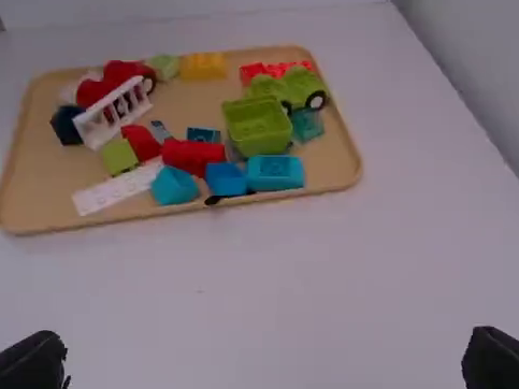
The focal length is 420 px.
* **lateral correction for the bright green block near [117, 153]:** left
* **jaw tips to the bright green block near [117, 153] forward along the tool axis (centimetres):** 35
